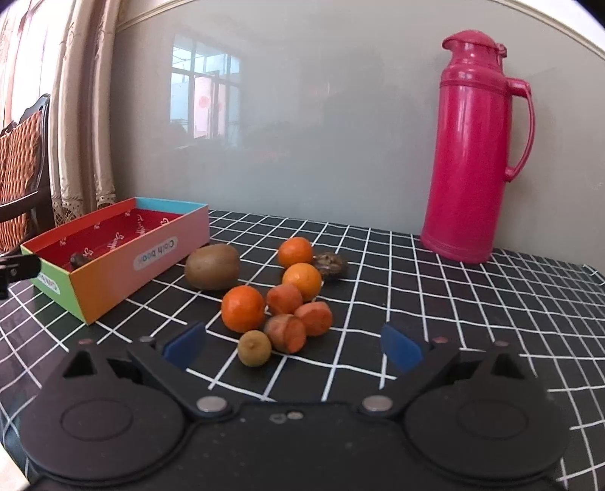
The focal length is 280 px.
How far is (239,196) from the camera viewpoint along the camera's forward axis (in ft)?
1.983

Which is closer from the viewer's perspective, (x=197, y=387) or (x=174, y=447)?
(x=174, y=447)

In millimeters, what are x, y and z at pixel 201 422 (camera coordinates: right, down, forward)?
(-20, 35, 49)

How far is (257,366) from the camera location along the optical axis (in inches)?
8.13

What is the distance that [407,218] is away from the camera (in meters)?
0.517

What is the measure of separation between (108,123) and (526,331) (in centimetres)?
95.0

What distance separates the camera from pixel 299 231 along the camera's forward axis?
1.583 ft

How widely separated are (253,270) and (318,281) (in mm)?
104

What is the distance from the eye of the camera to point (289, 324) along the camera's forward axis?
0.703 ft

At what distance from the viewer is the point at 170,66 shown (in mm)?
524

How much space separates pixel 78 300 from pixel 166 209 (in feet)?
0.841

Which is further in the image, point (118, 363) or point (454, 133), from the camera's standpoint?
point (454, 133)

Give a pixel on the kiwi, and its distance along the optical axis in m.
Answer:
[212, 266], 0.280 m

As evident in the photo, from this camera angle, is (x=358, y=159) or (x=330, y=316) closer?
(x=330, y=316)

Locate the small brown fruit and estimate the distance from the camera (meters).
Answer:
(254,348), 0.200 meters

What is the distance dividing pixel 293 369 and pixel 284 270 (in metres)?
0.165

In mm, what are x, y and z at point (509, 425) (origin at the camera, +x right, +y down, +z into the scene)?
(46, 36, 39)

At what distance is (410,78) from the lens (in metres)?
0.415

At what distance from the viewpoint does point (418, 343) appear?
0.094 m
